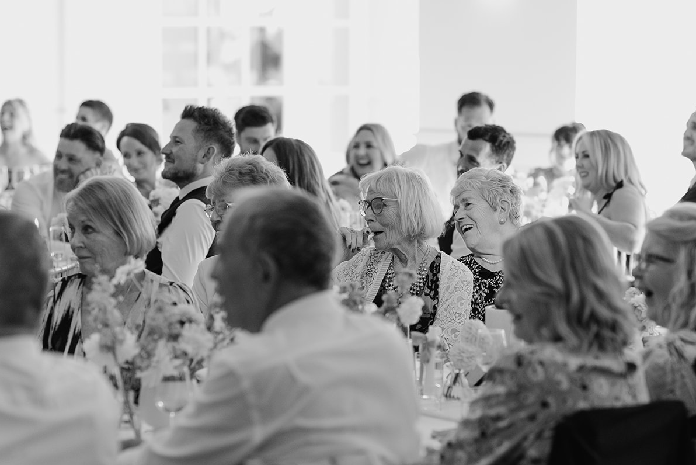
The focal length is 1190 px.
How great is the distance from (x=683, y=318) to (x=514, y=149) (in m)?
4.45

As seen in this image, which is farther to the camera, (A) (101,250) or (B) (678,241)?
(A) (101,250)

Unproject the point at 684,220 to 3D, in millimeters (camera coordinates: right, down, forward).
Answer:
(765, -27, 2676)

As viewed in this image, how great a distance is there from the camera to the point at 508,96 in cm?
1000

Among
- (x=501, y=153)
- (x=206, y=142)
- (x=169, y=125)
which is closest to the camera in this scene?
(x=206, y=142)

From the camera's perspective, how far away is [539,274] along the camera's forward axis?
2.38m

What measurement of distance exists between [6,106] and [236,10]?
12.6 ft

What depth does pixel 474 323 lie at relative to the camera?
3.18 metres

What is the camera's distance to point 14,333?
6.37ft

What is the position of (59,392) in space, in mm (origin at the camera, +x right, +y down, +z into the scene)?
(-467, 259, 1939)

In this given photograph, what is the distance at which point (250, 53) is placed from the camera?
12.7 m

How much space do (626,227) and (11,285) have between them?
481cm

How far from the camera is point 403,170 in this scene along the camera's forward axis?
4473 mm

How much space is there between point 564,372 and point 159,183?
584 cm

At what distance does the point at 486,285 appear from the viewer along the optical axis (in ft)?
14.7

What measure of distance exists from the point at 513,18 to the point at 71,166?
182 inches

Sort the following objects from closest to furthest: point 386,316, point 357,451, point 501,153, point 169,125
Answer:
1. point 357,451
2. point 386,316
3. point 501,153
4. point 169,125

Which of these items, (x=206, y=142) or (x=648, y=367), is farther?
(x=206, y=142)

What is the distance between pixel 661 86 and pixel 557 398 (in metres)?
8.20

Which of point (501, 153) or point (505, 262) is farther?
point (501, 153)

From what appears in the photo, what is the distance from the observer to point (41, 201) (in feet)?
24.2

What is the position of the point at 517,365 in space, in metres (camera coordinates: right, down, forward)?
(0.34, 0.26, 2.35)

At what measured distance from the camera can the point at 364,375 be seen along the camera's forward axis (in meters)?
2.10
